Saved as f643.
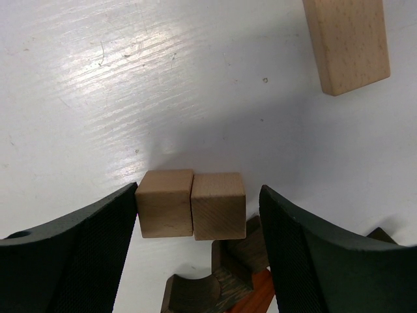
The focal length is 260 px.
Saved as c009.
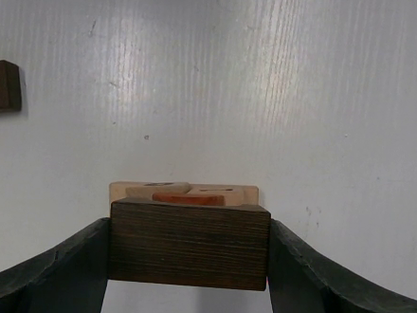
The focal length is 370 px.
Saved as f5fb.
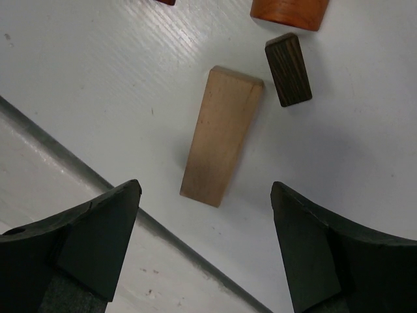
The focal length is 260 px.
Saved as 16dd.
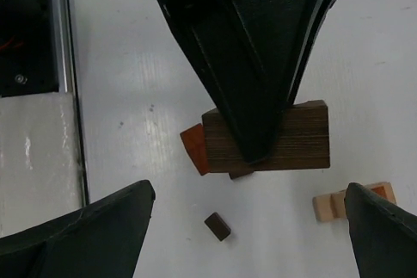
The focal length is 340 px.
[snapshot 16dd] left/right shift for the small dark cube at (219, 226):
Left 4.0cm.
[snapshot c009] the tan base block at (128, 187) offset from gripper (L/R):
Left 3.9cm.
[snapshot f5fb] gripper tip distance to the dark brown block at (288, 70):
7.7cm.
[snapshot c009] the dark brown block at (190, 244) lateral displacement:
Right 0.1cm.
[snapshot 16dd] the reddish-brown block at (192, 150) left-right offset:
Left 7.2cm.
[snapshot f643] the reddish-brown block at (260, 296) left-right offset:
Right 4.5cm.
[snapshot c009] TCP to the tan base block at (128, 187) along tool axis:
5.8cm.
